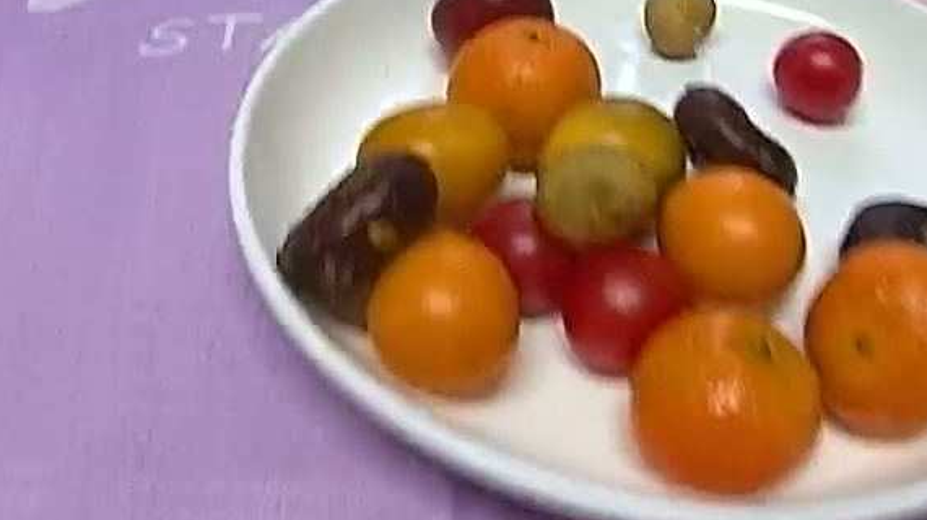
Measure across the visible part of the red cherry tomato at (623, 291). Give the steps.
Actual size ≈ 3.1 cm
Endpoints: (573, 346), (659, 253)
Size in pixels = √((659 - 573)² + (346 - 253)²) = 127 px
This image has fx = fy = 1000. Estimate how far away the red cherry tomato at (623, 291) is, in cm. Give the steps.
Depth = focal length × actual size / size in pixels = 1000 × 3.1 / 127 = 24.4 cm
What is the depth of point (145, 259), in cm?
27.8
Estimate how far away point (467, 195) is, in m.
0.260
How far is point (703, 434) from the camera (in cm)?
20.6
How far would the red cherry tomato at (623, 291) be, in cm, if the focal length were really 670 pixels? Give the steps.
Depth = focal length × actual size / size in pixels = 670 × 3.1 / 127 = 16.4 cm
